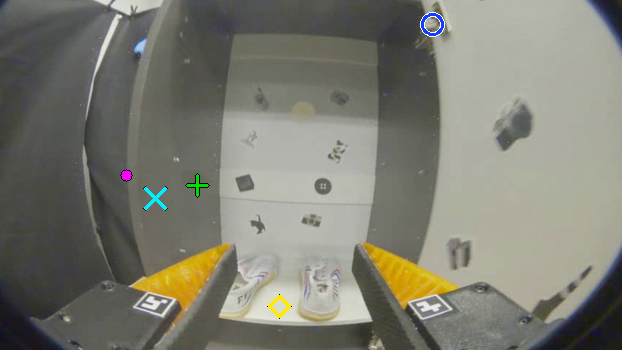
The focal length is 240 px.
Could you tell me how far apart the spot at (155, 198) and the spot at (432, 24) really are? about 46.0 centimeters
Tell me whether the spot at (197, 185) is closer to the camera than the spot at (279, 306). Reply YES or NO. NO
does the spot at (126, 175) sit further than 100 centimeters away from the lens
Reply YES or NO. NO
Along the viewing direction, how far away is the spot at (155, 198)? about 25.2 centimeters
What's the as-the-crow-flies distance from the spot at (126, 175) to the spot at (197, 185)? about 55.0 centimeters
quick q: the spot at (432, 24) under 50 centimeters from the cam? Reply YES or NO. YES
